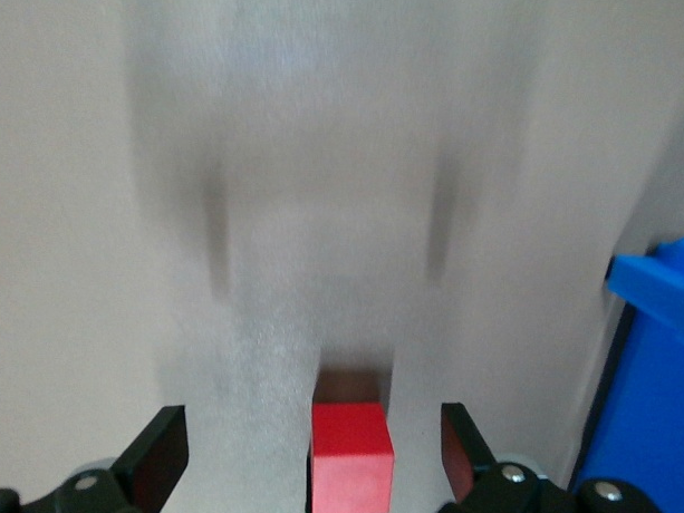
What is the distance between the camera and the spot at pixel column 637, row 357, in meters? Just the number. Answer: 0.197
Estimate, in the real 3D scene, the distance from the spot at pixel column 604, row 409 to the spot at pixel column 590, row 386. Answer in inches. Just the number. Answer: 0.6
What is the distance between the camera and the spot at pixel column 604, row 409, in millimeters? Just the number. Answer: 221
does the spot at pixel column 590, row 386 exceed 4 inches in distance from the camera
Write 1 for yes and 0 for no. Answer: 1
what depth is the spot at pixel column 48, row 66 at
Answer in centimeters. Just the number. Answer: 15.7
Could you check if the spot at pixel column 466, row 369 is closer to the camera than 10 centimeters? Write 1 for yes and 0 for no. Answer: 0
